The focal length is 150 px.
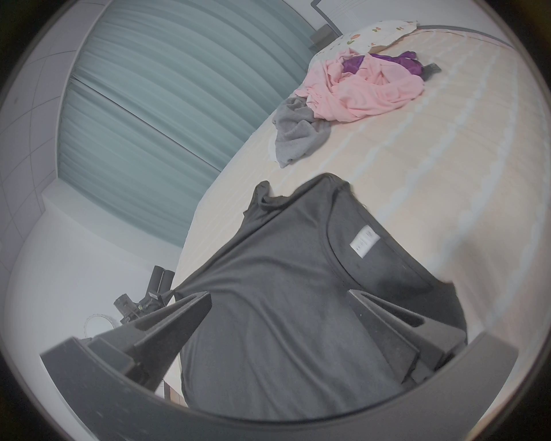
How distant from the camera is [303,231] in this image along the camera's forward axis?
0.219m

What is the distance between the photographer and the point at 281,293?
0.196m

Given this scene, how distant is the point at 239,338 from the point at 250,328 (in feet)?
0.114

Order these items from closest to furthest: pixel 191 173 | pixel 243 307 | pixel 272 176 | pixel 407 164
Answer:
pixel 407 164 → pixel 243 307 → pixel 272 176 → pixel 191 173

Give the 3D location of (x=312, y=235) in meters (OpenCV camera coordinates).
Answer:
(0.052, 0.021, 0.203)

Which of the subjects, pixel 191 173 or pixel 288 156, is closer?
pixel 288 156

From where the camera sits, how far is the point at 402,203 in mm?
135

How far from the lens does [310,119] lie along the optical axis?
29.9 centimetres

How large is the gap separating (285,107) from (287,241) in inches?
11.88

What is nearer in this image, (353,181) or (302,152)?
(353,181)

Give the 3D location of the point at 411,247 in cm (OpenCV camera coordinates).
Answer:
(13.3, 2.6, 11.2)

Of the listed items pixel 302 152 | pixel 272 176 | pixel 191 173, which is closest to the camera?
pixel 302 152

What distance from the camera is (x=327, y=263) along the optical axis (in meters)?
0.170

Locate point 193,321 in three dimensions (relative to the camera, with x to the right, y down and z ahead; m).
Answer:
(-0.047, 0.057, 0.068)

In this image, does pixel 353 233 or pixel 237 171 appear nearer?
pixel 353 233

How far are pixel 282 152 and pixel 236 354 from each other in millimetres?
430

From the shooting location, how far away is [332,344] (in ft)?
0.390

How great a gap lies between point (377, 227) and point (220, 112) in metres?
1.540

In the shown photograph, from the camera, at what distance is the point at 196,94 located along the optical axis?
0.978 m

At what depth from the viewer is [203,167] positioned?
148.0 cm

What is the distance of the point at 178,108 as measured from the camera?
3.327 feet

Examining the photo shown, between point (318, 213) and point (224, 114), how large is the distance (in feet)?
4.782

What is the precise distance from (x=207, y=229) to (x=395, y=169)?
69.3 cm
